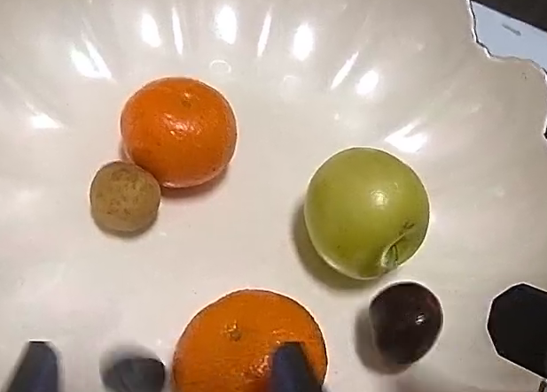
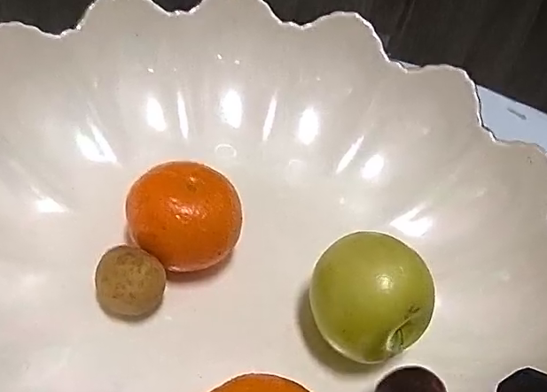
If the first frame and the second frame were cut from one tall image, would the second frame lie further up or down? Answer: up
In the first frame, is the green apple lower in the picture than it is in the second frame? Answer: no
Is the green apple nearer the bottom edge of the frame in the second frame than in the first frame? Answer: yes
